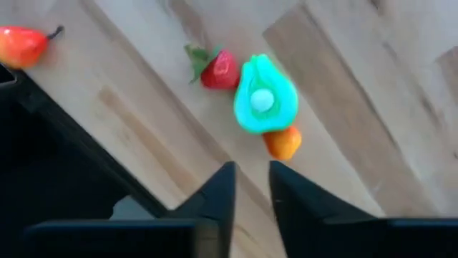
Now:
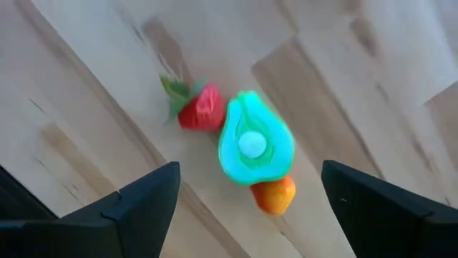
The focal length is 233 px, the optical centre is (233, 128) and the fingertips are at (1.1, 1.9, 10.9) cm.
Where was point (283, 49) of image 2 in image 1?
[291, 13]
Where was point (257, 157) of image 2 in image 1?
[266, 110]
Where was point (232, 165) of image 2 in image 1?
[245, 118]
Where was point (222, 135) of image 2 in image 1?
[237, 92]
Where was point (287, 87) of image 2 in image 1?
[296, 49]
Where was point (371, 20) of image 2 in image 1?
out of view
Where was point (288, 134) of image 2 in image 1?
[293, 91]
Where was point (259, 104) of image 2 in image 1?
[268, 66]
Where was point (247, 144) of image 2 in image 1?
[257, 99]
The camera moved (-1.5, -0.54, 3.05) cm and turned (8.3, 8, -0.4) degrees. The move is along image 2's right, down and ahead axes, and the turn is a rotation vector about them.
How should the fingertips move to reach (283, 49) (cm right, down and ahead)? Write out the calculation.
Same point in image 1: (291, 13)
Lens distortion: small
Corrected for the turn = (291, 13) rotated by (-8.3, -8, 0.4) degrees = (256, 55)
Parallax in x = 256 - 283 = -27 px
Pixels from centre = 256 - 233 = 23 px
Depth = (focal length * move right - pixels from centre * move ahead) / parallax = (233 * (-1.5) - 23 * 3.05) / (-27) = (-349.5 - 70.15) / (-27) = -419.65 / (-27) = 15.5 cm
Right of the camera = (x - centre x) * depth / focal length = (283 - 233) * 15.5 / 233 = 3.3 cm
Down from the camera = (y - centre y) * depth / focal length = (49 - 128) * 15.5 / 233 = -5.3 cm
Offset = (right, down, depth) - fingertips = (3.3, -5.3, 15.5) - (1.1, 1.9, 10.9) = (2.2, -7.2, 4.6) cm
Is that point where the fingertips would close? no
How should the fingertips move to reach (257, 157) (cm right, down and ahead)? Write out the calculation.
Same point in image 1: (266, 110)
Lens distortion: small
Corrected for the turn = (266, 110) rotated by (-8.3, -8, 0.4) degrees = (233, 144)
Parallax in x = 233 - 257 = -24 px
Pixels from centre = 233 - 233 = 0 px
Depth = (focal length * move right - pixels from centre * move ahead) / parallax = (233 * (-1.5) - 0 * 3.05) / (-24) = (-349.5 - 0) / (-24) = -349.5 / (-24) = 14.6 cm
Right of the camera = (x - centre x) * depth / focal length = (257 - 233) * 14.6 / 233 = 1.5 cm
Down from the camera = (y - centre y) * depth / focal length = (157 - 128) * 14.6 / 233 = 1.8 cm
Offset = (right, down, depth) - fingertips = (1.5, 1.8, 14.6) - (1.1, 1.9, 10.9) = (0.4, -0.1, 3.7) cm
Is that point where the fingertips would close? no
